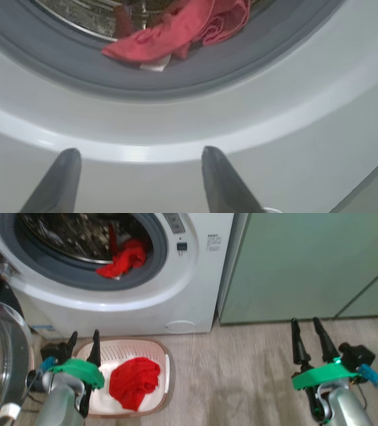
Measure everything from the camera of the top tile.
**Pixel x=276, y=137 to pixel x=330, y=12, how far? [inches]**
5

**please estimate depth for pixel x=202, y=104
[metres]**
0.34

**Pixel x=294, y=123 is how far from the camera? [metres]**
0.35

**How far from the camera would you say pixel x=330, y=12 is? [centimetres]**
29

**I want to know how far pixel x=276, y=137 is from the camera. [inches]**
14

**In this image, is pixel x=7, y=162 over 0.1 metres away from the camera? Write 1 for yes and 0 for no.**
1

